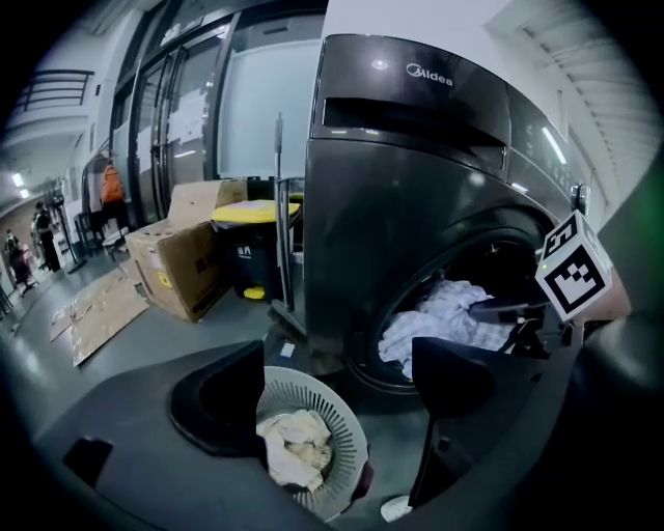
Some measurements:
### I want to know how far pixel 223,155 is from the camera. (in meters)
around 1.037 metres

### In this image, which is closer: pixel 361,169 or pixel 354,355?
pixel 361,169

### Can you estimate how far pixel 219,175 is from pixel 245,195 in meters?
around 0.528 metres

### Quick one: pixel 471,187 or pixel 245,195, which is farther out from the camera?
pixel 245,195

